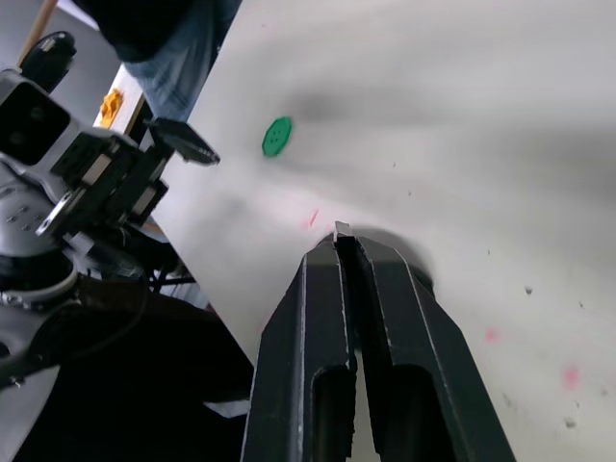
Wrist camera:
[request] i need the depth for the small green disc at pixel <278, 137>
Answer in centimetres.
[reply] Roughly 40.1 cm from the viewpoint.
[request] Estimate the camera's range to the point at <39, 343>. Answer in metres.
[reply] I'd estimate 0.348 m.
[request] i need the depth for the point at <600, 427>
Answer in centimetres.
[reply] It's 14.2 cm away.
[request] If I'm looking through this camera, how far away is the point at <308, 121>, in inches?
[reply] 14.7 in from the camera.
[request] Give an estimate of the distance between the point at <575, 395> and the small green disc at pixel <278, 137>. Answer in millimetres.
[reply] The distance is about 330 mm.
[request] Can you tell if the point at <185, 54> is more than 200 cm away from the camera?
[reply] No
